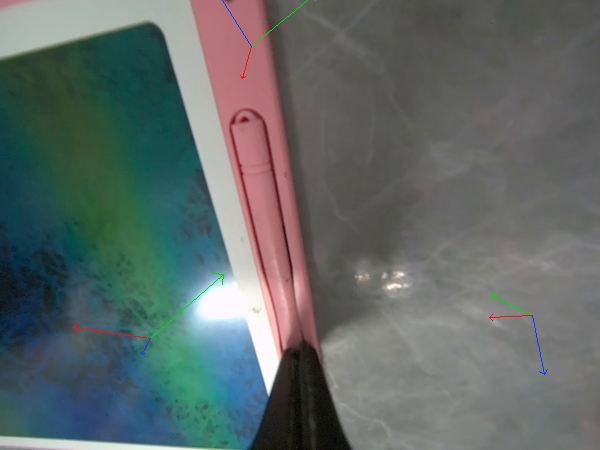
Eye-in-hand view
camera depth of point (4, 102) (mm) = 63
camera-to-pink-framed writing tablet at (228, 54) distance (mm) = 57
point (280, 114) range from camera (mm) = 62
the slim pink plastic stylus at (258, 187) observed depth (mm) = 69
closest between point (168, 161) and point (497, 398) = point (168, 161)
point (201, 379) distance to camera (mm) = 104
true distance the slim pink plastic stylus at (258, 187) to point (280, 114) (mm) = 18
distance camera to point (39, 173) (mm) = 70
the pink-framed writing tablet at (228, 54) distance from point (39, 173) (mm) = 67
